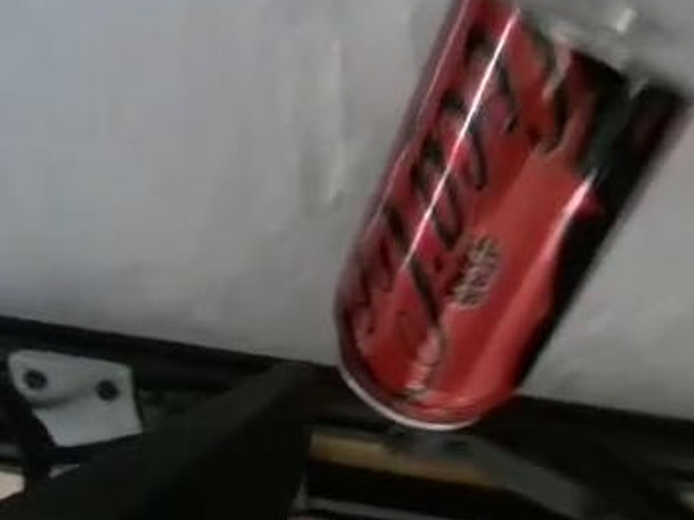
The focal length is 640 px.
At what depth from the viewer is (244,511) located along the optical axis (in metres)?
0.09

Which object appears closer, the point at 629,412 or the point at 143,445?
the point at 143,445

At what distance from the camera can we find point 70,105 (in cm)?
23.9

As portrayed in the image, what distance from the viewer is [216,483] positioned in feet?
0.26

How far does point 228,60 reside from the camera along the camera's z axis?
0.21 metres

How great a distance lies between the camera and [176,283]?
0.26m

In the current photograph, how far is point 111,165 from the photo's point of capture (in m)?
0.24

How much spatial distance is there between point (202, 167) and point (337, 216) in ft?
0.16

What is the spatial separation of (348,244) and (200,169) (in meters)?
0.06

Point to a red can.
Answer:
(489, 210)

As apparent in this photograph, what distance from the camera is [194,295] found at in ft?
0.86

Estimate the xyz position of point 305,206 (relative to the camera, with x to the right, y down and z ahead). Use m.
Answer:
(-0.013, -0.019, 0.232)

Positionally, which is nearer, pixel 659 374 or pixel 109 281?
pixel 659 374

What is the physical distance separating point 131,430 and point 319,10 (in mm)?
173

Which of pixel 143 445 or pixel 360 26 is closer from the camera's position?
pixel 143 445

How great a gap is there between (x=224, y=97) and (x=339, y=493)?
6.19 inches

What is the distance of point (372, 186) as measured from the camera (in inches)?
8.72

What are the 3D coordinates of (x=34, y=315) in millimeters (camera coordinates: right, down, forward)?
(-126, 23, 289)
